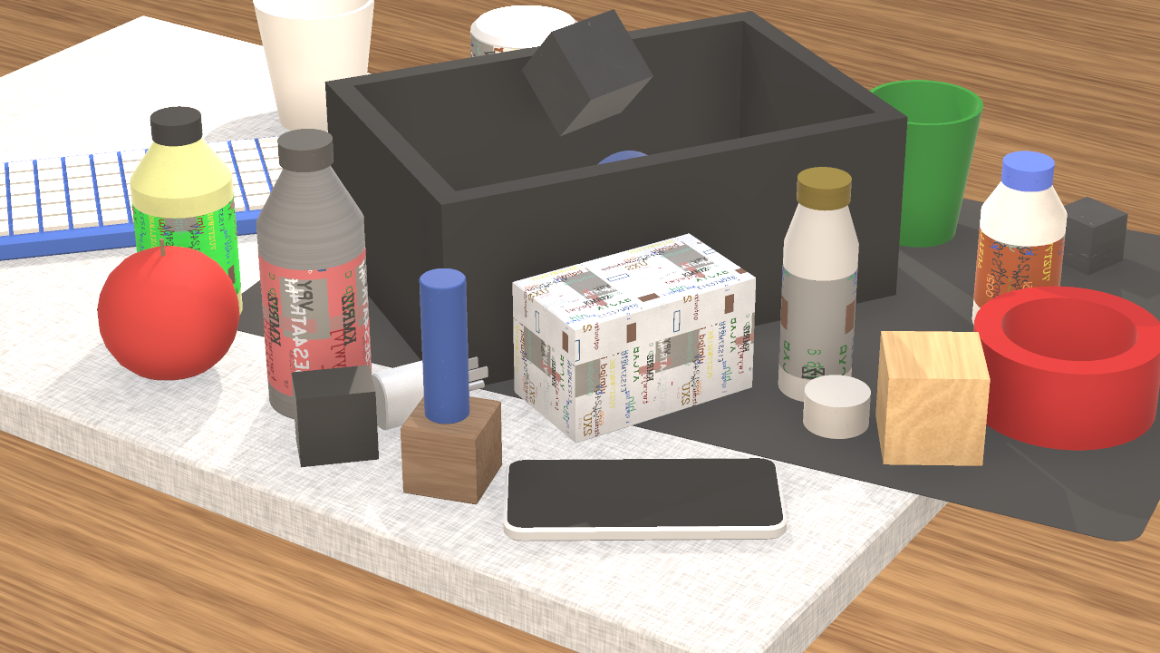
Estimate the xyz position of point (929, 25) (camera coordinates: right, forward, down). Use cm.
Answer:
(56.7, 383.2, -48.7)

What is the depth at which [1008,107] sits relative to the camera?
11.575 feet

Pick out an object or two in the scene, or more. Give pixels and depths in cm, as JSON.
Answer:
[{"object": "phone", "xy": [643, 500], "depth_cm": 124.8}, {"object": "cup", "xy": [933, 155], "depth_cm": 149.4}]

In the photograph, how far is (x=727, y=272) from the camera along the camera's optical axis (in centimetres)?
134.1

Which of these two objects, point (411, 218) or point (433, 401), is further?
point (411, 218)

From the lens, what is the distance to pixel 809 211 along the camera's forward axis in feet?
4.30

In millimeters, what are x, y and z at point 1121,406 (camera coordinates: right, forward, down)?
(298, 1299, 44)

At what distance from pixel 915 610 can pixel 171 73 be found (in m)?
0.99

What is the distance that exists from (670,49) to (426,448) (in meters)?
0.41

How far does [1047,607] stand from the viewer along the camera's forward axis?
2378 mm

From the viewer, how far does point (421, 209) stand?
4.407 feet

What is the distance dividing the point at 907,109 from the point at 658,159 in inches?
10.13

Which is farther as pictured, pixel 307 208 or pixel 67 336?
pixel 67 336

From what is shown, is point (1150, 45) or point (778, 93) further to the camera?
point (1150, 45)

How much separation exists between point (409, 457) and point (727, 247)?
0.26 metres

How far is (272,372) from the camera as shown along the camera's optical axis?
1338 millimetres

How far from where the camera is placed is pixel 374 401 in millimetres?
1285

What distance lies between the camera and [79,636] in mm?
2340
